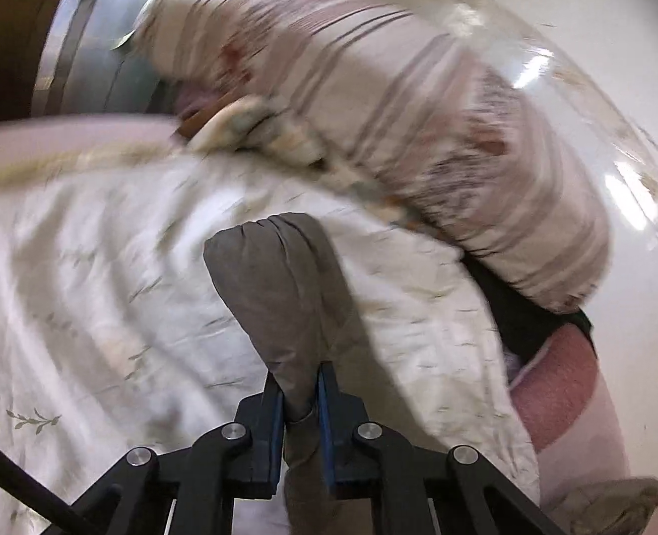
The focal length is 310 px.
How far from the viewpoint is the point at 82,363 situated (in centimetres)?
10.9

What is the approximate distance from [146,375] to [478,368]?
367 millimetres

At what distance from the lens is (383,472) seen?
5.8 centimetres

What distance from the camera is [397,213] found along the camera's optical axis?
0.353 meters

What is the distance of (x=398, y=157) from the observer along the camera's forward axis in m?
0.326

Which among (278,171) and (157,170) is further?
(278,171)

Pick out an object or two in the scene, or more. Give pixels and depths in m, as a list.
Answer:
- striped floral pillow (405,120): 0.301 m
- white bedsheet (52,281): 0.116 m
- pink cushion (556,382): 0.364 m
- jacket (274,285): 0.122 m

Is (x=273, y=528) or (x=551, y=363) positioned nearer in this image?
(x=273, y=528)

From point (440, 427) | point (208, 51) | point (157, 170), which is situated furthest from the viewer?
point (208, 51)

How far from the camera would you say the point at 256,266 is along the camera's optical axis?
0.124 metres

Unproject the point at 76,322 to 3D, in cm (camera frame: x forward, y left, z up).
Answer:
(11.7, 12.8, -2.6)

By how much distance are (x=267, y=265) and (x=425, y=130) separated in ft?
0.868

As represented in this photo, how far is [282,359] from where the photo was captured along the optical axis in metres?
0.110

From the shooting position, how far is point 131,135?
0.221 metres

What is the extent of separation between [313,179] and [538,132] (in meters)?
0.324

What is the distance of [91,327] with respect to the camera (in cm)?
12.2

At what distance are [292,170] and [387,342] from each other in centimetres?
20.5

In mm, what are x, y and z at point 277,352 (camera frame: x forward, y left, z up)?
(111, 19, -32)
